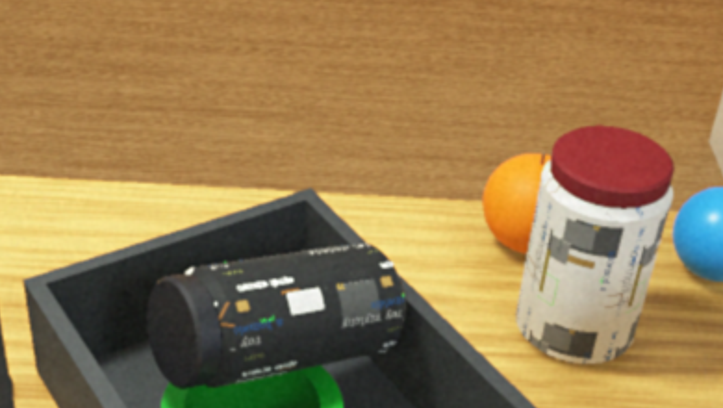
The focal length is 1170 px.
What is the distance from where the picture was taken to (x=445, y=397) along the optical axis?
682 millimetres

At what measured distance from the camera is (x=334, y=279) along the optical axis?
641 mm

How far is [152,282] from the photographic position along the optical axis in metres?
0.728

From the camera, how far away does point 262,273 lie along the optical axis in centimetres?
62.3
